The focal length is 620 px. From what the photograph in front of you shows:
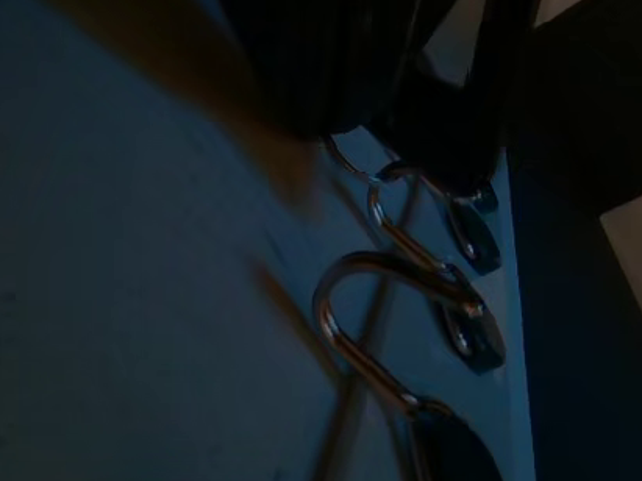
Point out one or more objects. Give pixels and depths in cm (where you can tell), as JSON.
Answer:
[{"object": "curved hooks", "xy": [325, 308], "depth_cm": 8.0}, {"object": "key ring", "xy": [353, 153]}]

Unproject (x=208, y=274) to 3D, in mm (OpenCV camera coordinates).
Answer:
(-13, 4, 70)

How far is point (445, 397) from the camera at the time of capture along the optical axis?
10.1 cm

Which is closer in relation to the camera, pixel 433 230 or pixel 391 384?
pixel 391 384

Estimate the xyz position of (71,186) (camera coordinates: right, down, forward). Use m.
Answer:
(-0.025, -0.005, 0.060)

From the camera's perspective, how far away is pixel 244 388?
66 millimetres

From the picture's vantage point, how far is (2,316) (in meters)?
0.05

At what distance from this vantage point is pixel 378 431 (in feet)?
0.27

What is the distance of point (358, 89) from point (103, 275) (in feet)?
0.14

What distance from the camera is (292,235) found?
3.51 inches

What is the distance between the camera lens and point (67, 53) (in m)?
0.07

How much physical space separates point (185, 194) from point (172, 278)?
13 mm

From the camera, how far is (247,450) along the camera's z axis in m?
0.06

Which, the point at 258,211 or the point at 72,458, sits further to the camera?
the point at 258,211

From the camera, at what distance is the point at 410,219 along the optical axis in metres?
0.13

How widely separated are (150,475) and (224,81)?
0.207ft

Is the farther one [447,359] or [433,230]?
[433,230]
